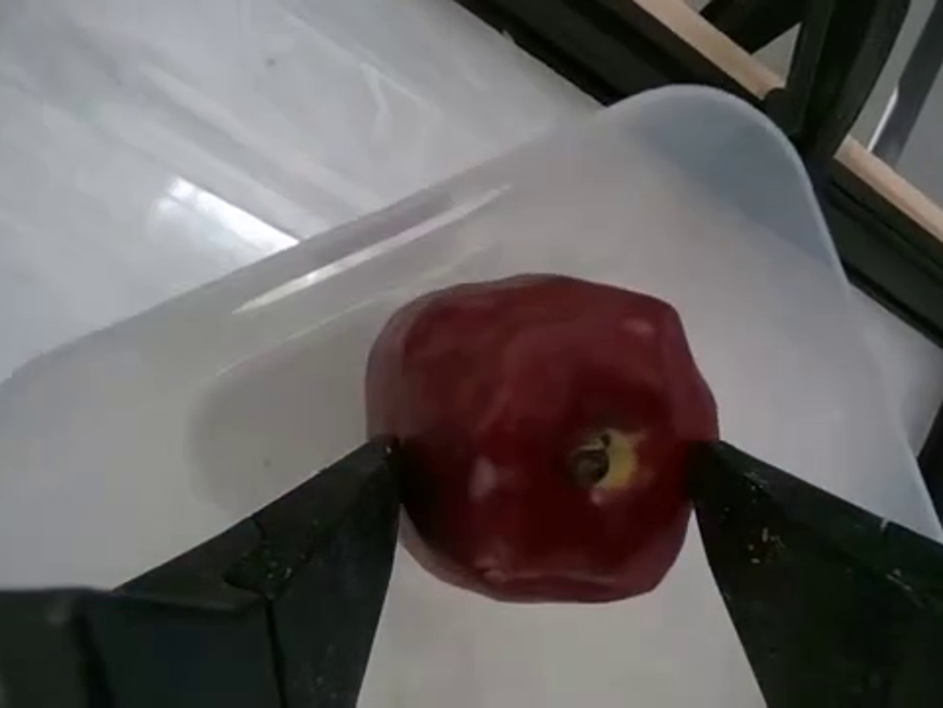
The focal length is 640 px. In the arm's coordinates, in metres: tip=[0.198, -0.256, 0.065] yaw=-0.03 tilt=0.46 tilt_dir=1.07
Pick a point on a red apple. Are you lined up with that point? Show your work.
Red apple: pixel (539, 437)
Where the gripper would land: (553, 465)
Error right in the image ~ -0.006 m
Error up in the image ~ 0.006 m
Image right, in the arm's axes = (cos(yaw), sin(yaw)) = (cos(-0.03), sin(-0.03)) = (1.000, -0.030)
Image up, in the arm's axes = (-sin(yaw), cos(yaw)) = (0.030, 1.000)
Move = error right * image right + error up * image up = -0.006 * (1.000, -0.030) + 0.006 * (0.030, 1.000) = (-0.006, 0.006) m
New position = tip + move = (0.198, -0.256) + (-0.006, 0.006) = (0.192, -0.250) m
Length of the move = sqrt((-0.006)**2 + 0.006**2) = 0.008 m
Lined up (within 0.02 m)? 0.008 < 0.02, so yes
